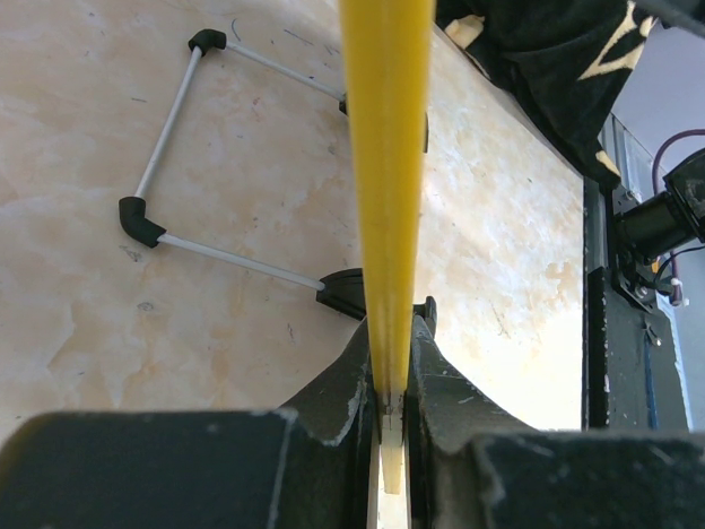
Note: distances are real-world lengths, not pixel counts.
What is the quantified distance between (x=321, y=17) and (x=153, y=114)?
0.649ft

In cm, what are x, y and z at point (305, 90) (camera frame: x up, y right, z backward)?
(12.2, -3.2, -34.5)

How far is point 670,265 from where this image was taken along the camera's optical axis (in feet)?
1.920

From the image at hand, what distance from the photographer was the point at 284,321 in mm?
252

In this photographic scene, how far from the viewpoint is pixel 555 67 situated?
0.507 metres

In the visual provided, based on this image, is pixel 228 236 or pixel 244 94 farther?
pixel 244 94

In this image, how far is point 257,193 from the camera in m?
0.279

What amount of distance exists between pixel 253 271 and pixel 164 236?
46 millimetres

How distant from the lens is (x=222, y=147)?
0.920 ft

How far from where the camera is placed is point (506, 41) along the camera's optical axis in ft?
1.712

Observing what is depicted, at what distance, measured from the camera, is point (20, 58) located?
238 mm

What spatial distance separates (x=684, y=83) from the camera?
68.7 cm

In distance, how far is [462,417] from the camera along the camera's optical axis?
0.263 ft

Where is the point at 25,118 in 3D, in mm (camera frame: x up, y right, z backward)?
(65, -145, -226)

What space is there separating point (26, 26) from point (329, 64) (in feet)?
0.632

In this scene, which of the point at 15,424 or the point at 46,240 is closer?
the point at 15,424

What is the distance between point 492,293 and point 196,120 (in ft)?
0.761

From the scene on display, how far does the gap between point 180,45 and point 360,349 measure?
0.840 ft

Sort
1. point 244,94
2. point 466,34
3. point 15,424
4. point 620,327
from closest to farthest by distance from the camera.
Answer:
point 15,424 → point 244,94 → point 620,327 → point 466,34

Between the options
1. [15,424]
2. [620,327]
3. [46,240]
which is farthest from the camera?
[620,327]

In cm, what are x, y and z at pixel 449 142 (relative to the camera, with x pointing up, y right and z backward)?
(10.7, 8.6, -42.5)

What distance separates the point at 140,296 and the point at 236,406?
0.207 feet
